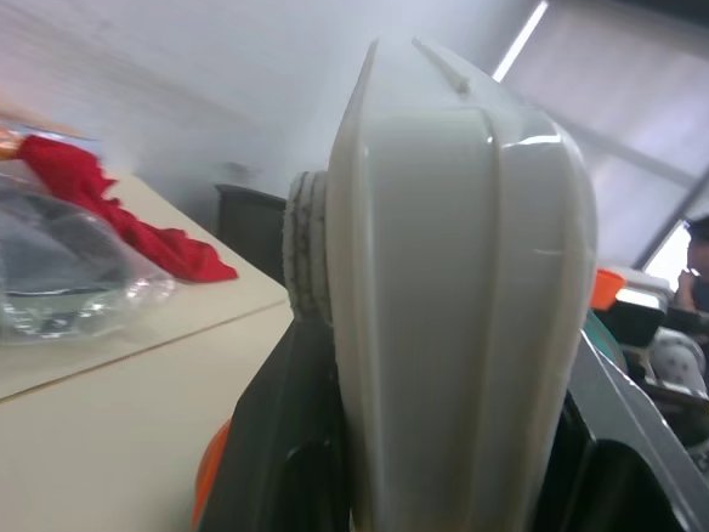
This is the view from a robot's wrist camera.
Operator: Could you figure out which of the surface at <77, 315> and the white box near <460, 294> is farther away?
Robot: The surface at <77, 315>
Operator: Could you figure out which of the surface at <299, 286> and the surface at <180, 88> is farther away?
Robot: The surface at <180, 88>
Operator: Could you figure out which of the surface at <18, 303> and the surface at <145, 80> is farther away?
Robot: The surface at <145, 80>
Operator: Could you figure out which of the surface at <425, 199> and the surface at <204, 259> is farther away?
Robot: The surface at <204, 259>
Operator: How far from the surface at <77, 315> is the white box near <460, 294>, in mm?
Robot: About 423 millimetres
